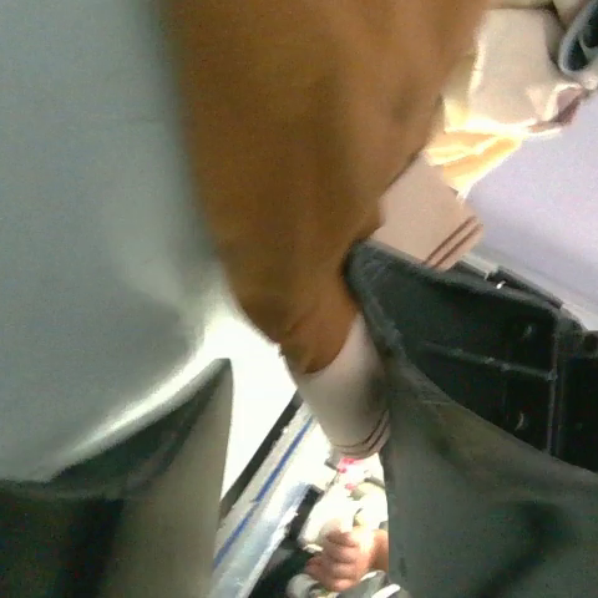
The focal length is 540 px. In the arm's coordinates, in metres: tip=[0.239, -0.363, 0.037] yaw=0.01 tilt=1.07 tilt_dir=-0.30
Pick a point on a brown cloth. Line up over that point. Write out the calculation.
Brown cloth: at (312, 75)
Going straight down, the gripper lands at: (226, 321)
Error right in the picture ≈ 0.028 m
Error up in the picture ≈ 0.073 m
Picture right, in the arm's axes = (cos(yaw), sin(yaw)) = (cos(0.01), sin(0.01)) = (1.000, 0.010)
Picture up, in the arm's axes = (-sin(yaw), cos(yaw)) = (-0.010, 1.000)
Move = error right · picture right + error up · picture up = 0.028 · (1.000, 0.010) + 0.073 · (-0.010, 1.000) = (0.027, 0.073) m
Goal = tip + move = (0.239, -0.363) + (0.027, 0.073) = (0.266, -0.290) m
Distance to move = √(0.027² + 0.073²) = 0.078 m
Lined up before the move (within 0.02 m)? 0.078 ≥ 0.02, so no
